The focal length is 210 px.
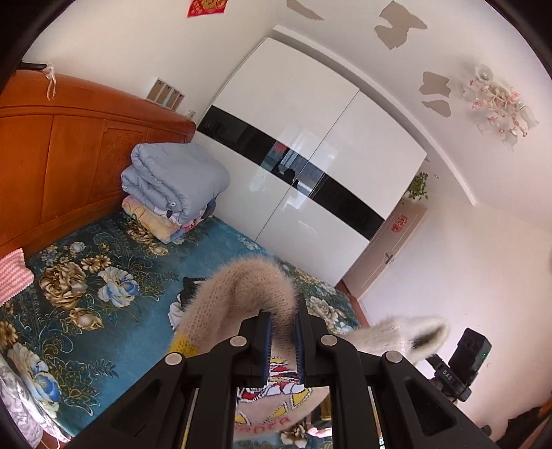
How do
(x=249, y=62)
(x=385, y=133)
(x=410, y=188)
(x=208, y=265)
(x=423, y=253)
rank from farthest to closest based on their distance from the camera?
(x=423, y=253) → (x=410, y=188) → (x=385, y=133) → (x=249, y=62) → (x=208, y=265)

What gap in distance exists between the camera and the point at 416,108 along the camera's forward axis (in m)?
1.466

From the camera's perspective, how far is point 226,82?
1507 mm

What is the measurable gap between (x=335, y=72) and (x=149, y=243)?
82.52 inches

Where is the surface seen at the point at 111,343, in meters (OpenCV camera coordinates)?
(-0.524, 0.313, 0.452)

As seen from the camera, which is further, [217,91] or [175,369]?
[217,91]

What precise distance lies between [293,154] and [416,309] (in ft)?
7.545

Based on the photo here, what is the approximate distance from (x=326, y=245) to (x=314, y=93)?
149.7 cm

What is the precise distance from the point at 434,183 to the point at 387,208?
1355 mm

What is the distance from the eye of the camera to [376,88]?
1.527 m

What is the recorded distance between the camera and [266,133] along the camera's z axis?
1714 millimetres

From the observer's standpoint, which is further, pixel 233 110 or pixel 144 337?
pixel 233 110

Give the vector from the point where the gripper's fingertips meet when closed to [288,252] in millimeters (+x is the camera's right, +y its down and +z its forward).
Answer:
(92, 61, 1995)

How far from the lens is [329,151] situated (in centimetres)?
178.2

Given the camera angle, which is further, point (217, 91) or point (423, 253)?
point (423, 253)

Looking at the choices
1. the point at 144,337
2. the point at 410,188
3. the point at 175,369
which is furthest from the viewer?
the point at 410,188

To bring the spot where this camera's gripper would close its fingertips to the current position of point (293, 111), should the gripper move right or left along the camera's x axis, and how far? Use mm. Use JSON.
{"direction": "right", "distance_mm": 129}

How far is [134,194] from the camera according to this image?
878 millimetres

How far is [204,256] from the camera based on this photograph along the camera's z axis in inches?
47.75

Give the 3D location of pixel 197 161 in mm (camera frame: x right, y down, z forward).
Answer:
(-469, -471, 1093)

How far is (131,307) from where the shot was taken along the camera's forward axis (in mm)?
618

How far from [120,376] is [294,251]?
6.117 feet

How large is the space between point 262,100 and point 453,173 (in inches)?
92.27

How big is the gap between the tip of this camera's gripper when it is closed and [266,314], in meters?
0.035

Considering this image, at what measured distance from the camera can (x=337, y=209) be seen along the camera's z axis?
200.6 cm

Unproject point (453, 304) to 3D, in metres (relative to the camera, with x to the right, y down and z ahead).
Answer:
(1.952, 0.683, 1.708)

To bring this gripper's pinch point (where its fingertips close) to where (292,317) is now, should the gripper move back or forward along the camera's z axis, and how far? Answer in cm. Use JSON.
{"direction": "back", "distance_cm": 3.2}
